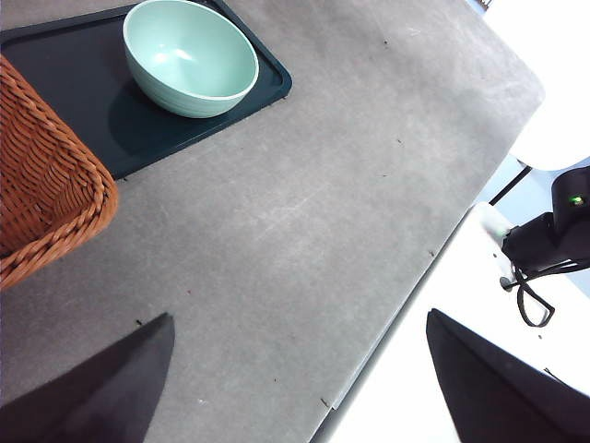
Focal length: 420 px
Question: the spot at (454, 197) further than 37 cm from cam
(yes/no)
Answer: yes

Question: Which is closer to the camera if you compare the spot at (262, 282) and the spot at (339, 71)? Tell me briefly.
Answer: I'd say the spot at (262, 282).

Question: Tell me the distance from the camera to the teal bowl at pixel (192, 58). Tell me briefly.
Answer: About 43.8 cm.

